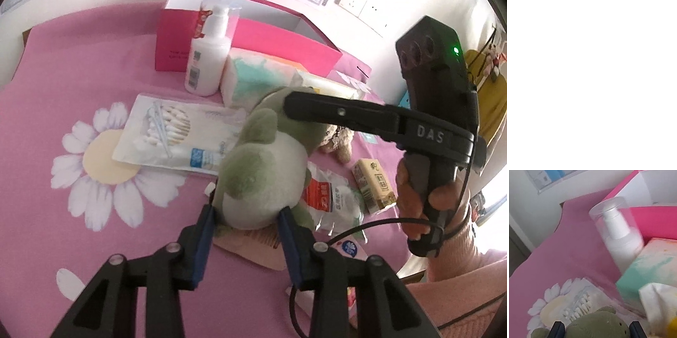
Query: Estimate the true distance between point (631, 309) and point (605, 268). Give it in inches. No need to be exact. Reply in plain English.
Result: Measured point to point, point (631, 309) and point (605, 268) are 4 in apart.
Query: What is the distance between point (667, 323) and point (659, 334), measured point to point in inches? No need to be exact. Reply in plain English.
Result: Measured point to point, point (667, 323) and point (659, 334) are 1 in apart.
Query: Depth to point (667, 323), please. Give it in inches. No need to be exact. Reply in plain English.
Result: The camera sees point (667, 323) at a depth of 4 in.
Query: Depth to point (596, 252), please. Give it in inches. No need to be exact. Reply in plain English.
Result: Along the camera's viewing axis, point (596, 252) is 13 in out.
